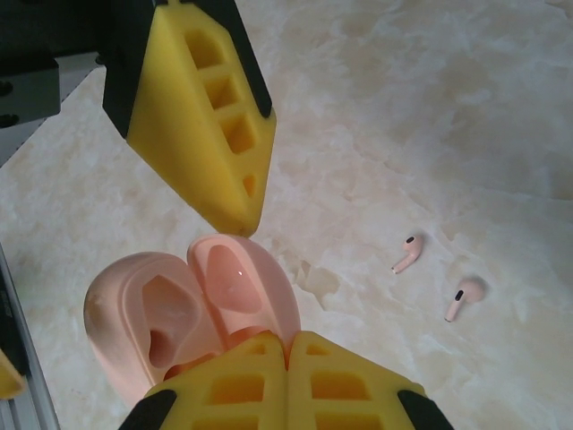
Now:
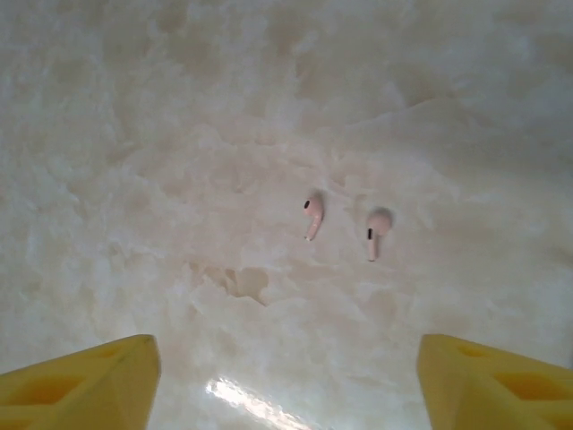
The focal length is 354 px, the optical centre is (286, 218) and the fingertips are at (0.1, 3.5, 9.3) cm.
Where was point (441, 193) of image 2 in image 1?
[549, 294]
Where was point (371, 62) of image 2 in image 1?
[533, 141]
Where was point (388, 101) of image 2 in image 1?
[533, 184]
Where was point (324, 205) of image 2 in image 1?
[423, 248]
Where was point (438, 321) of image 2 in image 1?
[487, 410]
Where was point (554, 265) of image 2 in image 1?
out of view
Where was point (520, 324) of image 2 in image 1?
out of view
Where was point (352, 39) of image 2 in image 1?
[523, 113]
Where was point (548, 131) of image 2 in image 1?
out of view
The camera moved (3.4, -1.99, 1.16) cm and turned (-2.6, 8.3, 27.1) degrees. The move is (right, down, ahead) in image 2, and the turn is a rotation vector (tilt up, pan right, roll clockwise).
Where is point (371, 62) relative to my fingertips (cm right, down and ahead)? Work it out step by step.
Same point in image 1: (533, 141)
Lens distortion: small, but the shift is too small to rely on once the turn is undone
Depth by eye ≈ 27.2 cm
Right of the camera = (x - centre x) · depth / focal length = (371 - 286) · 27.2 / 354 = 6.5 cm
Down from the camera = (y - centre y) · depth / focal length = (62 - 218) · 27.2 / 354 = -12.0 cm
Offset = (right, down, depth) - fingertips = (6.5, -12.0, 27.2) - (0.1, 3.5, 9.3) = (6.4, -15.5, 17.9) cm
Would the fingertips close on that exact spot? no
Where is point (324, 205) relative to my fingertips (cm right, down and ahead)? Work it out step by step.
Same point in image 1: (423, 248)
Lens distortion: small
With the camera's turn undone = (423, 248) rotated by (2.6, -8.3, -27.1) degrees = (364, 180)
Parallax in x = 364 - 324 = 40 px
Pixels from centre = 364 - 286 = 78 px
Depth = (focal length · move right - pixels from centre · move ahead) / parallax = (354 · 3.4 - 78 · 1.16) / 40 = (1203.6 - 90.48) / 40 = 1113.12 / 40 = 27.8 cm
Right of the camera = (x - centre x) · depth / focal length = (324 - 286) · 27.8 / 354 = 3.0 cm
Down from the camera = (y - centre y) · depth / focal length = (205 - 218) · 27.8 / 354 = -1.0 cm
Offset = (right, down, depth) - fingertips = (3.0, -1.0, 27.8) - (0.1, 3.5, 9.3) = (2.9, -4.5, 18.5) cm
Would the fingertips close on that exact spot? no
